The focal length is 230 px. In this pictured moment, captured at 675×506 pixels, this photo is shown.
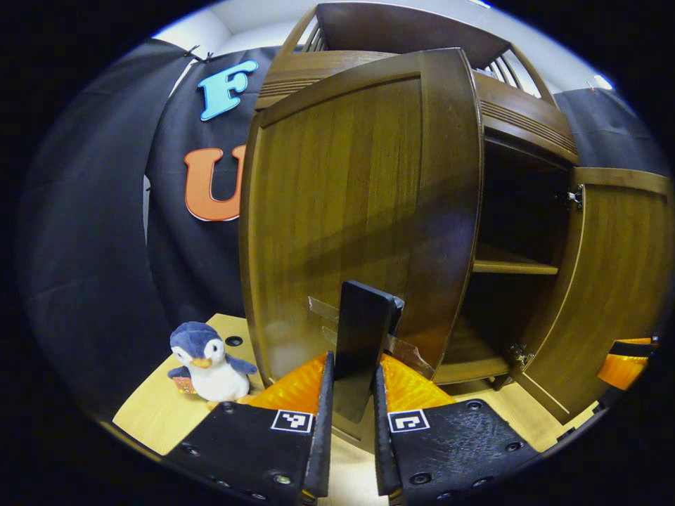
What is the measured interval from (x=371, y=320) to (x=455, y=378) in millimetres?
404

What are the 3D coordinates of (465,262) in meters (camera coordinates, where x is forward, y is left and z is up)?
(0.102, -0.065, -0.006)

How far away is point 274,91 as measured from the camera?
220mm

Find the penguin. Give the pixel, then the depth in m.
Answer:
(209, 362), 0.287 m

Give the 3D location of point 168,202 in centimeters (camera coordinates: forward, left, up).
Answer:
(59.9, 59.1, 19.5)

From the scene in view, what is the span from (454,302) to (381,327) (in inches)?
1.77

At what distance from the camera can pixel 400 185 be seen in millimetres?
124

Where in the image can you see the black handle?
[361,330]

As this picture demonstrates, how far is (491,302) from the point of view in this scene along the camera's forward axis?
503 millimetres

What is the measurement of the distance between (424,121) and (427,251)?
0.289ft

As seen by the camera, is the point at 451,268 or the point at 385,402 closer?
the point at 385,402

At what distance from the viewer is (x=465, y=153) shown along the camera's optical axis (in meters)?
0.092

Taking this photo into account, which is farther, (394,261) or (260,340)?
(260,340)

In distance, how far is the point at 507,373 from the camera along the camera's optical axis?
1.087ft

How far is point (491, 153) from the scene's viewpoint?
0.283 metres

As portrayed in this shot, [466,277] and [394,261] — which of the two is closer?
[466,277]

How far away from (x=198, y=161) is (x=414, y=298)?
0.795 m

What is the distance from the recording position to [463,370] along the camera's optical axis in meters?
0.360

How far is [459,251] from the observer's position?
4.06 inches
